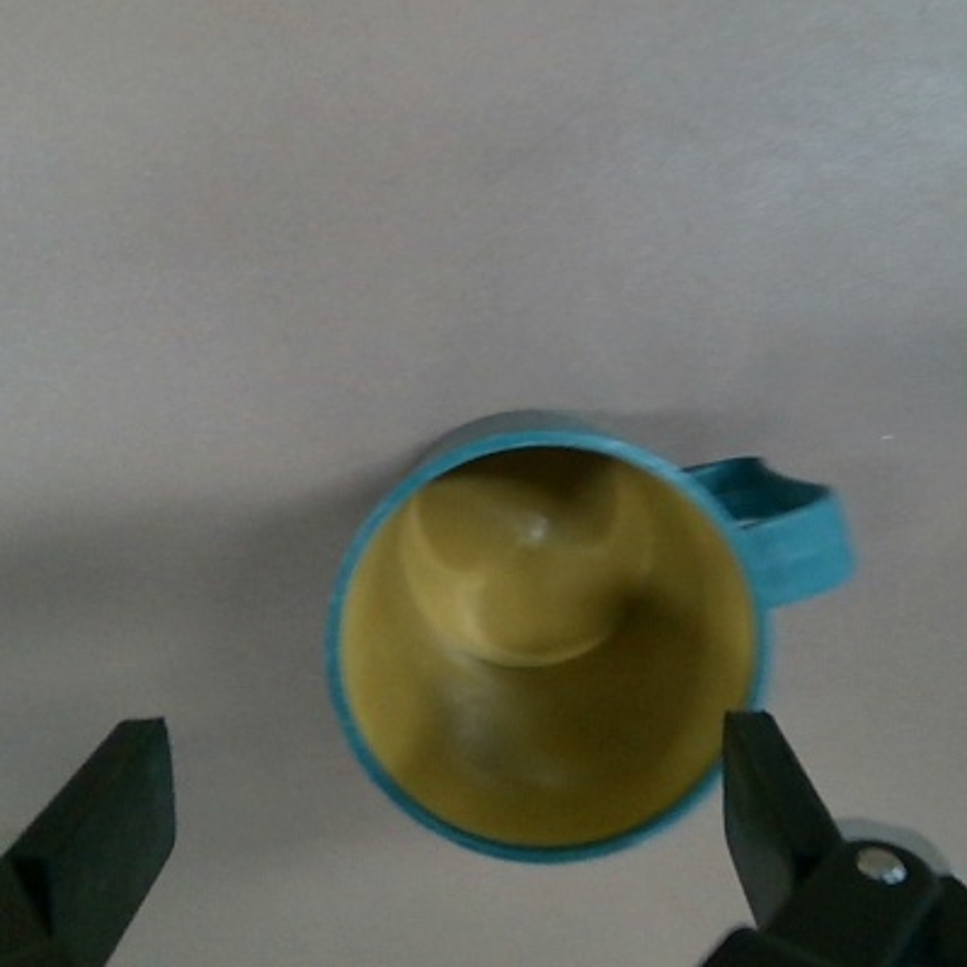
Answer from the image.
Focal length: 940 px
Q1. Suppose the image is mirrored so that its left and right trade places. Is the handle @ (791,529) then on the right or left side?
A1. left

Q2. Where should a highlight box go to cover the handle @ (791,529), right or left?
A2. right

